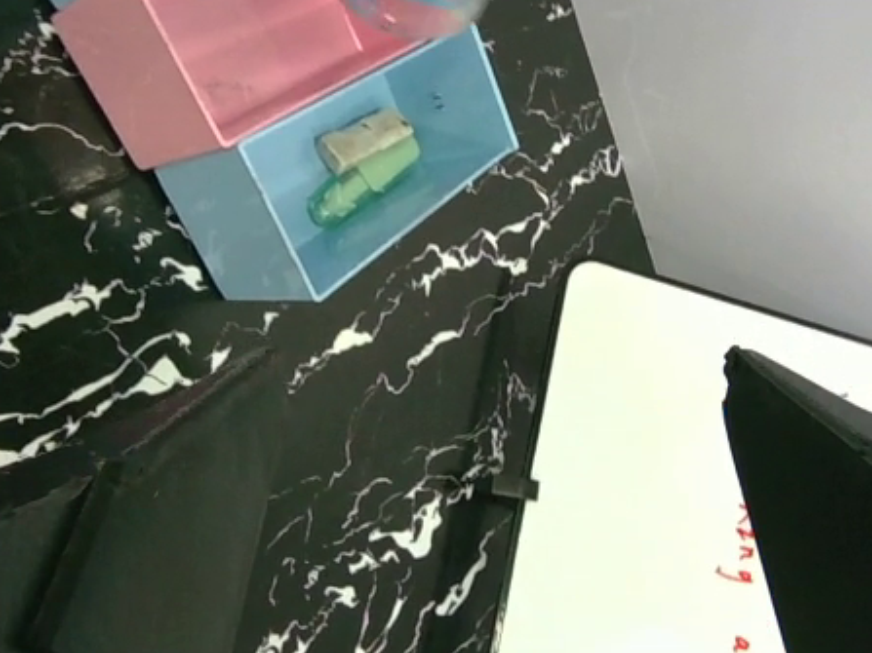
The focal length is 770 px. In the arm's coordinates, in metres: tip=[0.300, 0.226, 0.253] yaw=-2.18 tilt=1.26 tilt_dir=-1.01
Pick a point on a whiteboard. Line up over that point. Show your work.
Whiteboard: at (638, 618)
Where the gripper would land: (32, 396)
Error right in the image ≈ 0.335 m
Error up in the image ≈ -0.133 m
Image right, in the arm's axes = (cos(yaw), sin(yaw)) = (cos(-2.18), sin(-2.18)) = (-0.572, -0.820)
Image up, in the arm's axes = (-sin(yaw), cos(yaw)) = (0.820, -0.572)
Move = error right * image right + error up * image up = 0.335 * (-0.572, -0.820) + (-0.133) * (0.820, -0.572) = (-0.301, -0.199) m
New position = tip + move = (0.300, 0.226) + (-0.301, -0.199) = (-0.001, 0.027) m
Distance to move = sqrt((-0.301)^2 + (-0.199)^2) = 0.361 m
Already lined up (within 0.02 m)? 0.361 >= 0.02, so no
